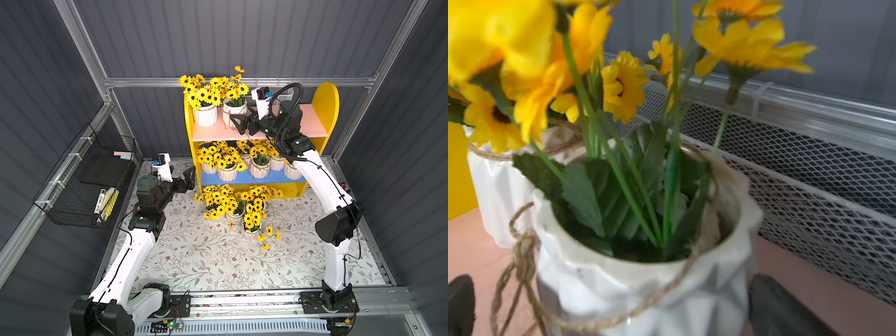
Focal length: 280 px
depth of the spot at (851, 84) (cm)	28.6
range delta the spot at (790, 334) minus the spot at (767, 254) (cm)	-11.4
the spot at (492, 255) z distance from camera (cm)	17.3
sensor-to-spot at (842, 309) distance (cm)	17.4
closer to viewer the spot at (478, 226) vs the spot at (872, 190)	spot at (478, 226)
